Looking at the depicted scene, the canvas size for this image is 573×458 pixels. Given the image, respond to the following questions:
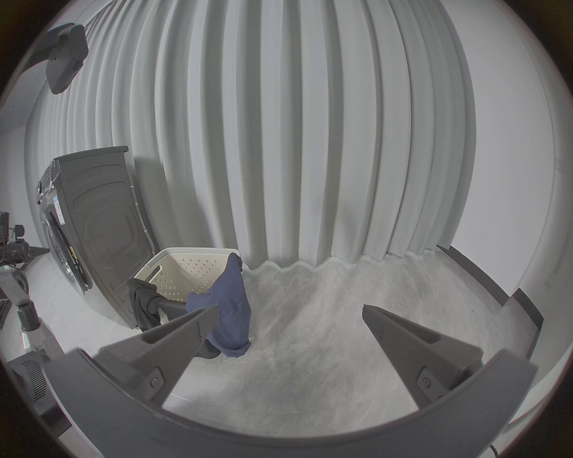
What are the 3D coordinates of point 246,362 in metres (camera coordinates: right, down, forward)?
(-0.156, 0.516, 0.476)

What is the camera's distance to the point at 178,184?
723mm

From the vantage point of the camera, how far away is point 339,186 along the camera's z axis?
840 mm

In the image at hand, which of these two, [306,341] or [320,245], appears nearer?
[306,341]

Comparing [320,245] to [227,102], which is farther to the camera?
[320,245]

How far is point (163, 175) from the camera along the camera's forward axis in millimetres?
683

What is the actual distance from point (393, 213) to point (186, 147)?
1.248 meters

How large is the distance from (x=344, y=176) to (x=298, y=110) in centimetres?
42.0

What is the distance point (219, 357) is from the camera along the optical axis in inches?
18.95

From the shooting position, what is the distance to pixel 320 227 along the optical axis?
844mm

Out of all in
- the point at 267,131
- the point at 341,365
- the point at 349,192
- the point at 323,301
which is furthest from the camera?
the point at 349,192

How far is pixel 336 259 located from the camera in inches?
40.68

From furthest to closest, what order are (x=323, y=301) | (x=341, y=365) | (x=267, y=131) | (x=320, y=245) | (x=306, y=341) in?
(x=320, y=245) > (x=323, y=301) > (x=267, y=131) > (x=306, y=341) > (x=341, y=365)

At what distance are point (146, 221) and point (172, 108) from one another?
2.137 ft

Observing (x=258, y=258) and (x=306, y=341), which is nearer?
(x=306, y=341)

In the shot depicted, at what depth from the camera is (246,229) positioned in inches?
32.32

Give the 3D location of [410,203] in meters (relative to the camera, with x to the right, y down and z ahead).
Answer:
(0.793, -0.167, 0.833)

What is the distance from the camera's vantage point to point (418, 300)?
0.667 m

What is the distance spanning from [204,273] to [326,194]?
0.690m

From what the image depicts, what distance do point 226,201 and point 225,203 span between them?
1.4 cm

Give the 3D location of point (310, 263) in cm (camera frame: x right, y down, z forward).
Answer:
(15.3, 21.8, 97.8)

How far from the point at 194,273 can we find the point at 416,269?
137.2 centimetres

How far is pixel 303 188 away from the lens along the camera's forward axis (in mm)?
815
